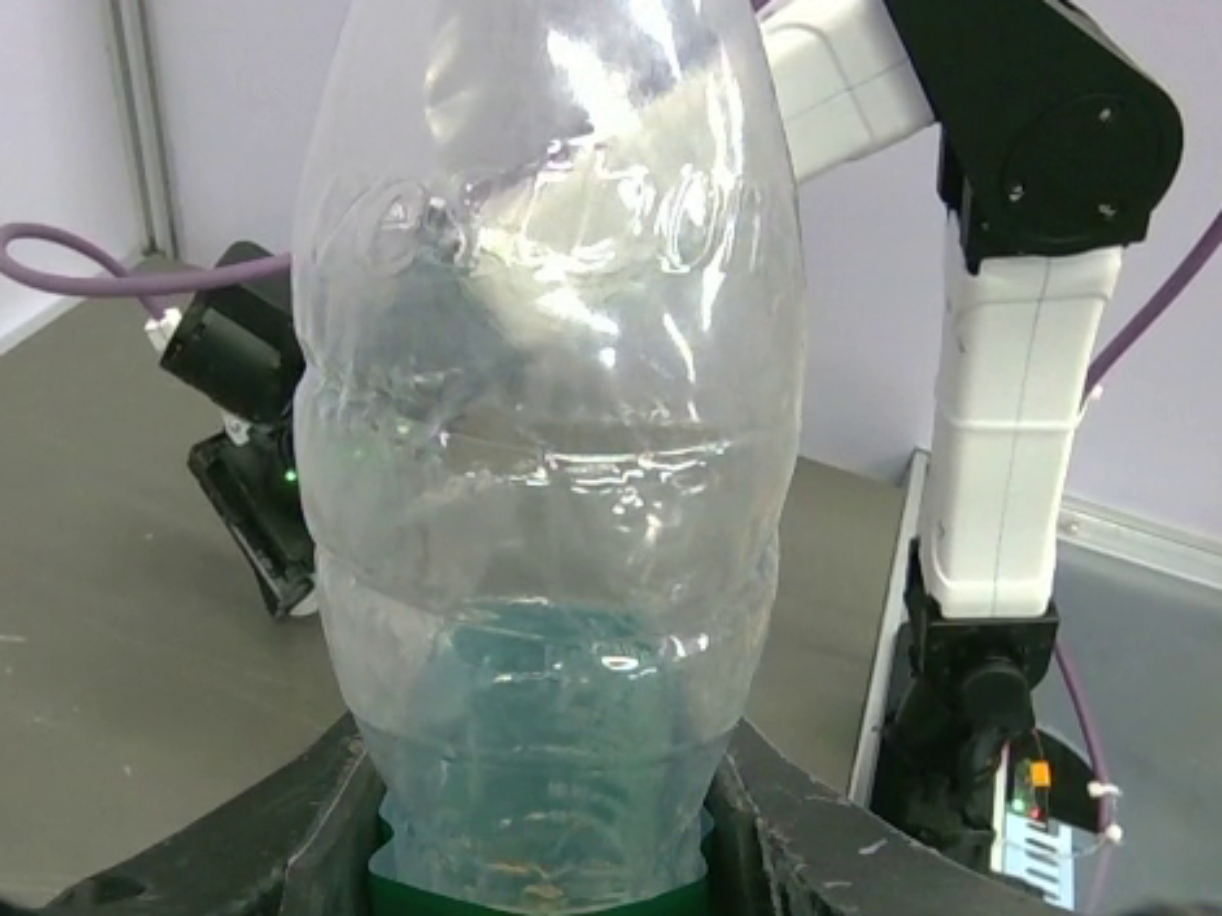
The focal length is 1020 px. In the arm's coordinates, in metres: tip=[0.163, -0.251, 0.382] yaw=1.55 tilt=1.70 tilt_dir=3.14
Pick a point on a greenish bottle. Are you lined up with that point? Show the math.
Greenish bottle: at (553, 465)
Where the gripper would land, going straight down: (546, 700)
Error right in the picture ≈ -0.004 m
Error up in the picture ≈ -0.028 m, ignoring height (the point only appears above the landing spot because of the viewpoint)
Picture right, in the arm's axes = (cos(yaw), sin(yaw)) = (cos(1.55), sin(1.55)) = (0.021, 1.000)
Picture up, in the arm's axes = (-sin(yaw), cos(yaw)) = (-1.000, 0.021)
Move = error right · picture right + error up · picture up = -0.004 · (0.021, 1.000) + (-0.028) · (-1.000, 0.021) = (0.028, -0.005) m
Target = tip + move = (0.163, -0.251) + (0.028, -0.005) = (0.191, -0.256) m
Distance to move = √(0.028² + (-0.005)²) = 0.028 m
Lined up (within 0.02 m)? 0.028 ≥ 0.02, so no
